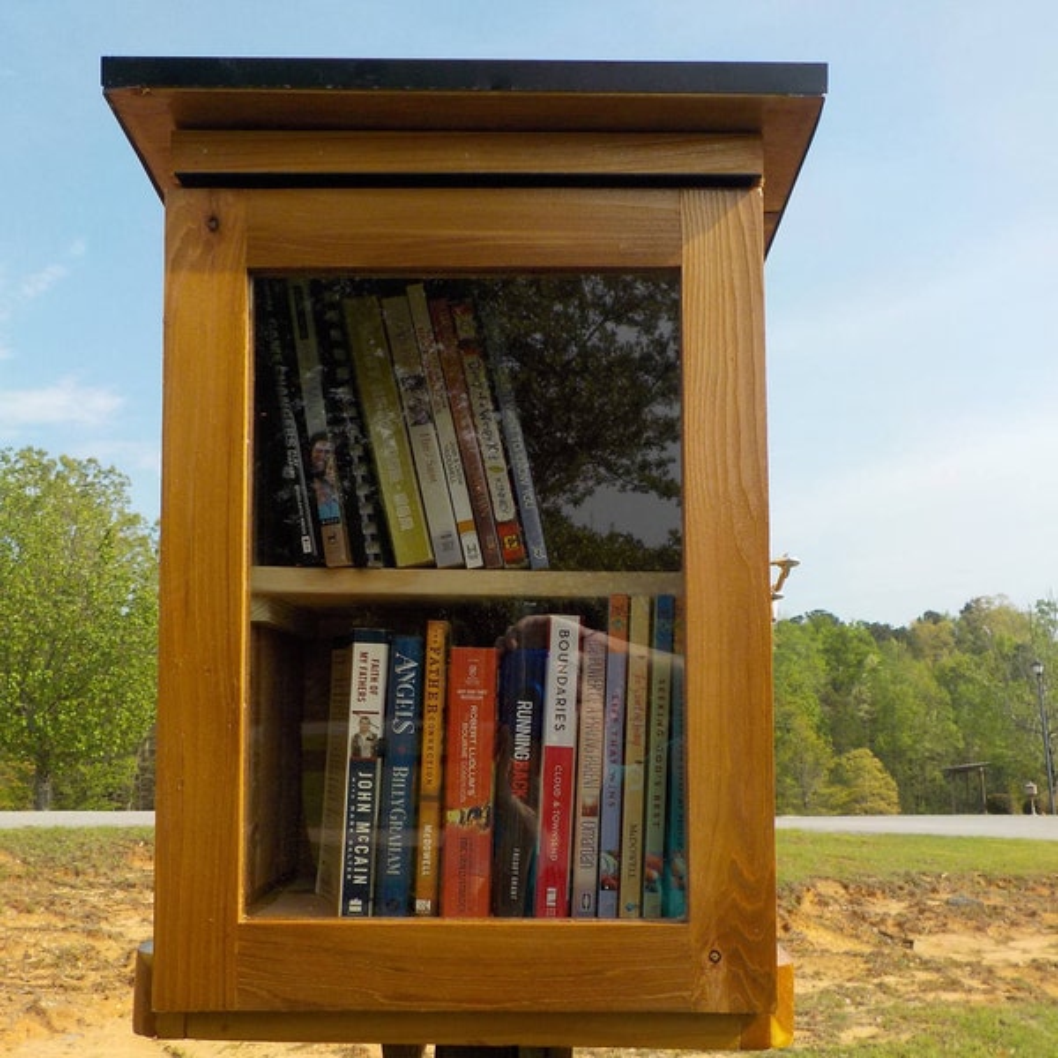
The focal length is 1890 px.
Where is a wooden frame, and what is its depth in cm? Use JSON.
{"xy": [295, 605], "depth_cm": 145.4}
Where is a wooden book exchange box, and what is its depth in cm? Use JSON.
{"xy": [491, 531], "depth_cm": 148.1}
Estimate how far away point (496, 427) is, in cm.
150.3
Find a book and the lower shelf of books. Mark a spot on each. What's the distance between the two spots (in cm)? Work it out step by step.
Book: pixel (676, 785), depth ≈ 140.6 cm
Lower shelf of books: pixel (473, 762), depth ≈ 143.8 cm
Gap in the image plane ≈ 15.2 cm
Depth gap = 143.8 - 140.6 = 3.2 cm
Straight-line distance = sqrt(gap in the image plane^2 + depth gap^2) = sqrt(15.2^2 + 3.2^2) = 15.5 cm
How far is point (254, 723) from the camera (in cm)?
140.4
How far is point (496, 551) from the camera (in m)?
1.475
